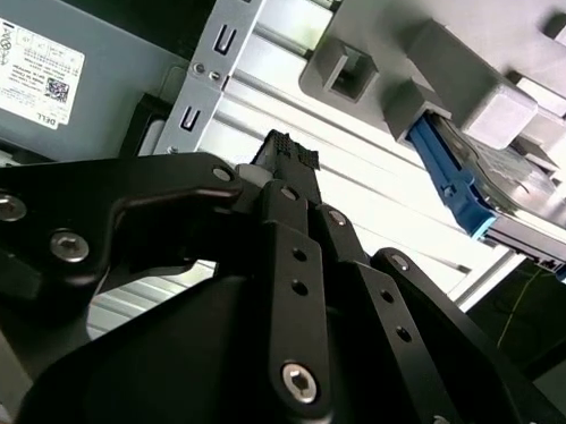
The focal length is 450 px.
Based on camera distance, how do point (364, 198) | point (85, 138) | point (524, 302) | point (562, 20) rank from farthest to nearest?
point (524, 302)
point (364, 198)
point (562, 20)
point (85, 138)

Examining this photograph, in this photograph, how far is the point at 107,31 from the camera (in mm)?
182

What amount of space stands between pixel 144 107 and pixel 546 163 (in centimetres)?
30.7

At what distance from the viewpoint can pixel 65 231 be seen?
2.85 inches

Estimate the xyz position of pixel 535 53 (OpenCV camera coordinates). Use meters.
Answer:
(0.187, -0.117, 0.336)

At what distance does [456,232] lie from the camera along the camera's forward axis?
44.7cm

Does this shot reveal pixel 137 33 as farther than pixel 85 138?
No

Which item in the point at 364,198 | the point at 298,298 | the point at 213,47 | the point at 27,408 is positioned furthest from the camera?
the point at 364,198

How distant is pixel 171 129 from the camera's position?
0.193 metres

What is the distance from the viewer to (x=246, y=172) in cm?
13.1

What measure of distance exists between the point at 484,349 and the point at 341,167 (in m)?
0.311

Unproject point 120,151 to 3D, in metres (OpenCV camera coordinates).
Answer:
(-0.075, -0.028, 0.203)

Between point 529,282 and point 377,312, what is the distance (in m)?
1.607

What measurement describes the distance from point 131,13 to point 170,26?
2.0 centimetres

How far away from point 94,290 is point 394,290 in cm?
6.3

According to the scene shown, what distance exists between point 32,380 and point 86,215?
29 mm

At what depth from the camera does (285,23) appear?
0.329 metres

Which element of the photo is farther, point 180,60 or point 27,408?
point 180,60

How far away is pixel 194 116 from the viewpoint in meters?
0.189

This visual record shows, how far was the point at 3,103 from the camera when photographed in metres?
0.199

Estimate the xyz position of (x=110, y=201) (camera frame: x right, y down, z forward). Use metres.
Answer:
(-0.033, -0.002, 0.084)

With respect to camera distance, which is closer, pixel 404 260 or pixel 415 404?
pixel 415 404

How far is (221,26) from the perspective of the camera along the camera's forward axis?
0.547ft
